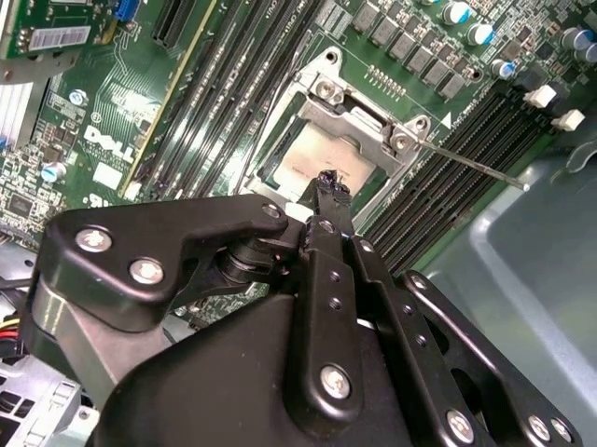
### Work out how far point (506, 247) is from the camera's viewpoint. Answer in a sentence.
Point (506, 247) is at a depth of 19.0cm.

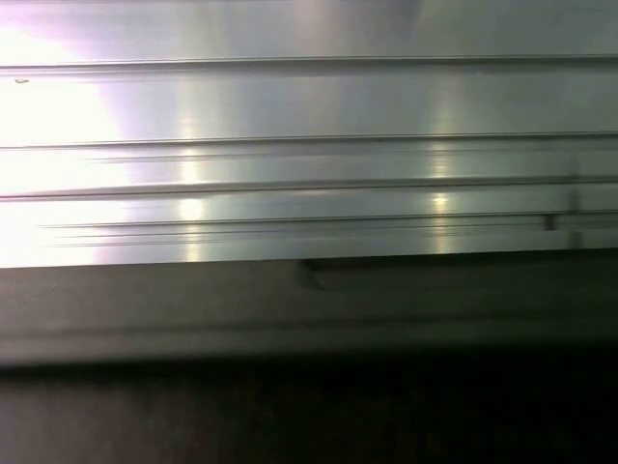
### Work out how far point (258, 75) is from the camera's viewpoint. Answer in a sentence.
Point (258, 75) is at a depth of 19.5cm.

